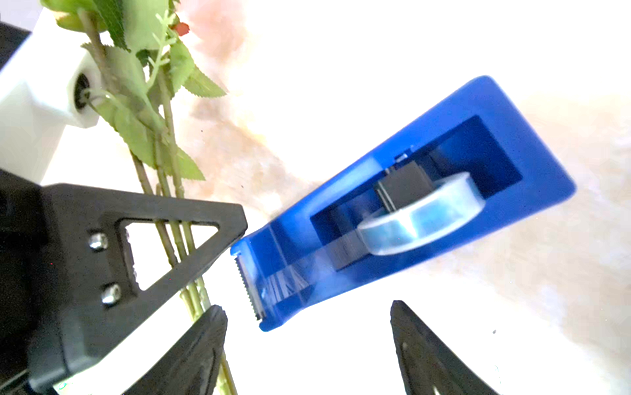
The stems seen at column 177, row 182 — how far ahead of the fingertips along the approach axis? Approximately 5.7 centimeters.
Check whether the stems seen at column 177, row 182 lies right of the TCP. No.
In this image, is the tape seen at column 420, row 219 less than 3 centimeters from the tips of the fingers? No.
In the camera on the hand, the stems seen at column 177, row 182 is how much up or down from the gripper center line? 3.2 centimeters up.
